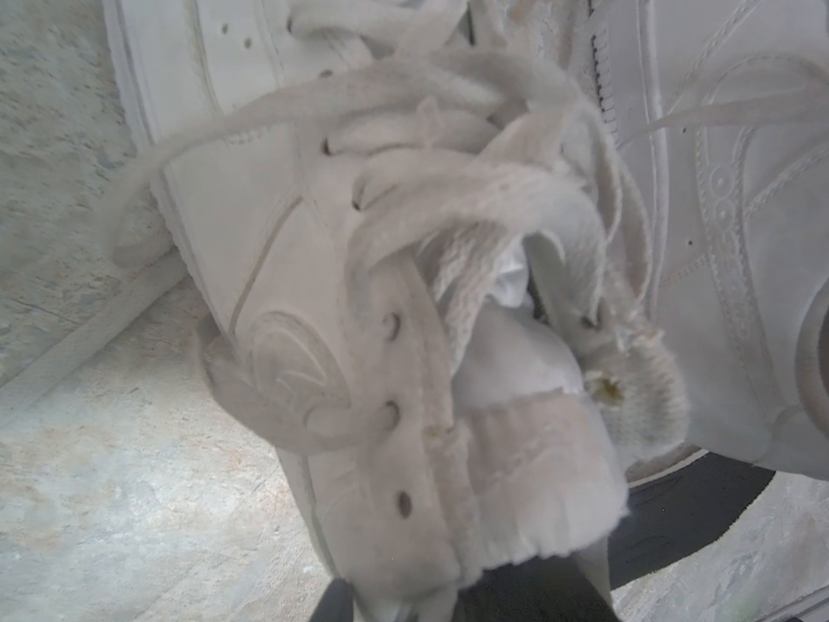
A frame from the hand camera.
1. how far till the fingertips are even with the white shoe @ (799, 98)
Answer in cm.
8.2
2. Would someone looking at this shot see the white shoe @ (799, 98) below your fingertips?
no
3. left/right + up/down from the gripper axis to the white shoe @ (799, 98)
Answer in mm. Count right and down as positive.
+122, -98
